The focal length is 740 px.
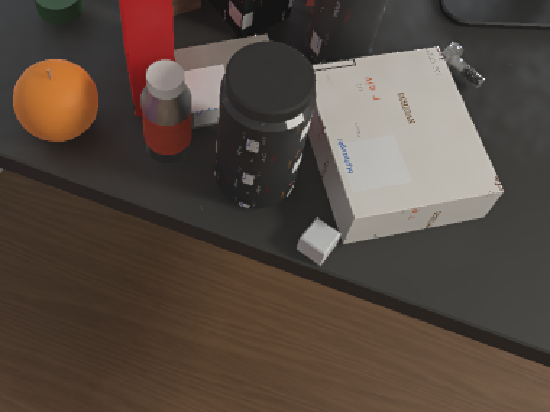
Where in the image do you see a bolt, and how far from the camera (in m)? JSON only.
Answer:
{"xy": [460, 64], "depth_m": 0.718}

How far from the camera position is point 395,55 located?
2.216 ft

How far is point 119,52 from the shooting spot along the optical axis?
708 mm

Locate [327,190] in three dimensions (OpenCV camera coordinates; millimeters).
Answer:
(47, -15, 653)

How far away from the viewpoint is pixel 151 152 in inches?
25.60

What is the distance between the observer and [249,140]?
1.787ft

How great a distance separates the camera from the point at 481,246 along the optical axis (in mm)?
651

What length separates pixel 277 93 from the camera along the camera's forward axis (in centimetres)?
52.2

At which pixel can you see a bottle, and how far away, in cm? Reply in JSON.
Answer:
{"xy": [167, 113], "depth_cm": 59.0}

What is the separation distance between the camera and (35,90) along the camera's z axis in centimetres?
60.3

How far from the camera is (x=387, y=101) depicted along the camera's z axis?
0.650 m

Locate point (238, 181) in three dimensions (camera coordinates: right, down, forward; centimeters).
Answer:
(-3.0, -2.1, 60.4)
